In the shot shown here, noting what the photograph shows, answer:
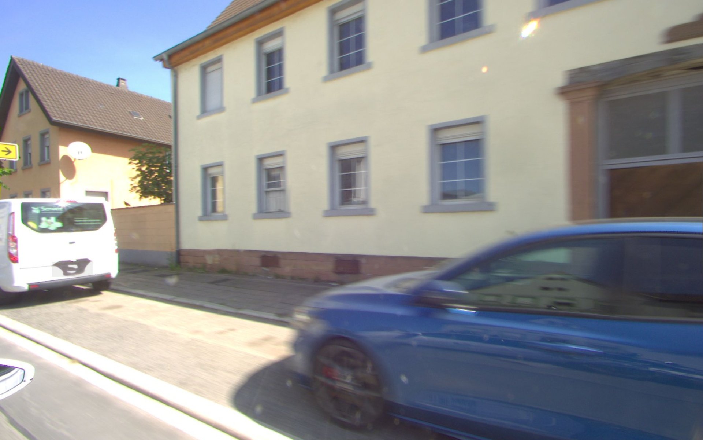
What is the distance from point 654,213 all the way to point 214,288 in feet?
27.2

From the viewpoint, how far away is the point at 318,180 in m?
8.47

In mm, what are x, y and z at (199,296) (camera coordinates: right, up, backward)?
(-3080, -1348, -7239)

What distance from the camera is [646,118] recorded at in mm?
5435

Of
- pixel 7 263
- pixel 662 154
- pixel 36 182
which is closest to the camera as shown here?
pixel 662 154

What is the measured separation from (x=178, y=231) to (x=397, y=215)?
7.71 metres

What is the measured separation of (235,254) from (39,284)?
13.8 ft

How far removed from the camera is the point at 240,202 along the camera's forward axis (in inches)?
395

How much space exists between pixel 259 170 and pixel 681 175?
851 cm

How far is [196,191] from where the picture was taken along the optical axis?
1114cm

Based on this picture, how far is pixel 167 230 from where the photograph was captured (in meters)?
12.1

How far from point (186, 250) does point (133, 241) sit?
3.59 metres

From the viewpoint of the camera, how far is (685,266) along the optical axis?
1658mm

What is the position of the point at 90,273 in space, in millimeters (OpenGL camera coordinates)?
(-5336, -922, -7353)

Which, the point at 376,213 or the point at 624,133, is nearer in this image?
the point at 624,133

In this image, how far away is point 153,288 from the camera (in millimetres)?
8069

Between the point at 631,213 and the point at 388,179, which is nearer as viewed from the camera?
the point at 631,213

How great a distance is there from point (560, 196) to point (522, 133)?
1178 mm

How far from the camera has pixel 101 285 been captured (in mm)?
8147

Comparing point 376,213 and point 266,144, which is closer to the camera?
point 376,213

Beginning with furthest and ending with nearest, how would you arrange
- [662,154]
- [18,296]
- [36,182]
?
[36,182], [18,296], [662,154]

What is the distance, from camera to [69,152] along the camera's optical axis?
17.4 meters

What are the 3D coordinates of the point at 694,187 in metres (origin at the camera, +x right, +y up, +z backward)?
(4.90, 0.54, -5.14)
